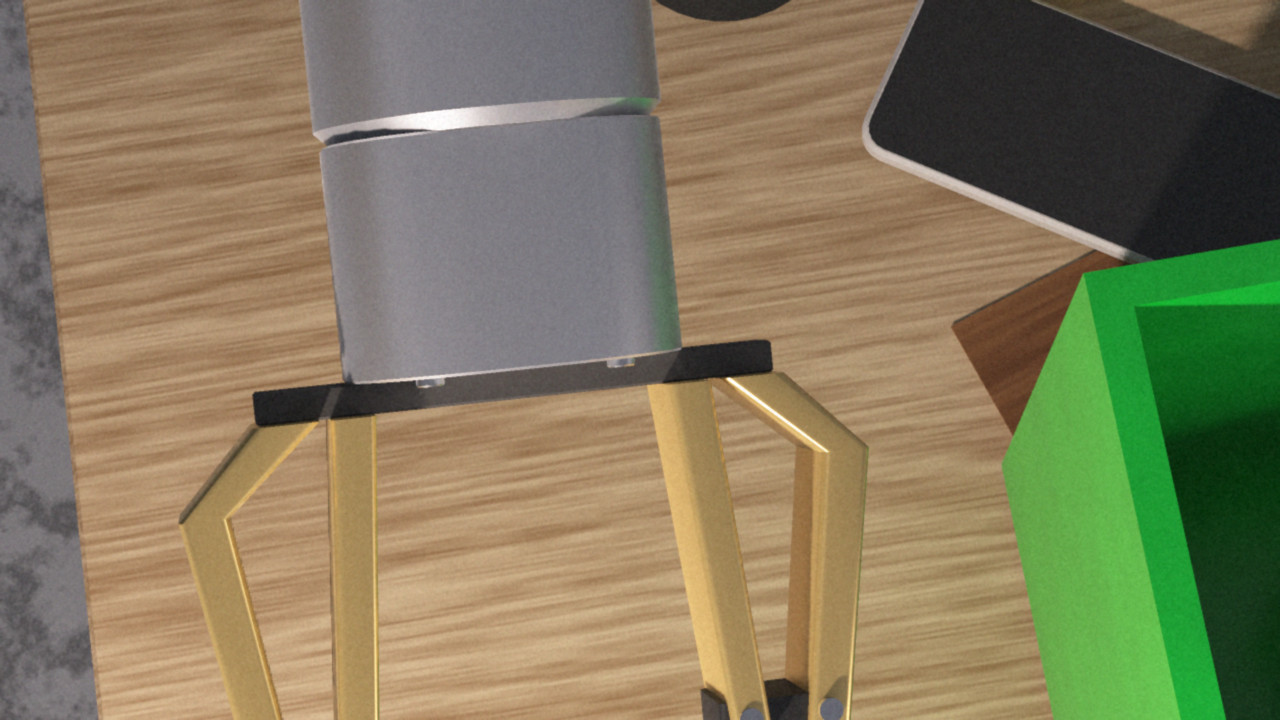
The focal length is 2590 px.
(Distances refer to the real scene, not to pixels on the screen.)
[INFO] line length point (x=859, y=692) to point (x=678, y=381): 36 centimetres
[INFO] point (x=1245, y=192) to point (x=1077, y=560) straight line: 19 centimetres
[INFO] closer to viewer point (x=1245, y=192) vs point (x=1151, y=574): point (x=1151, y=574)
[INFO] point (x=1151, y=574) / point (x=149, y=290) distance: 39 centimetres
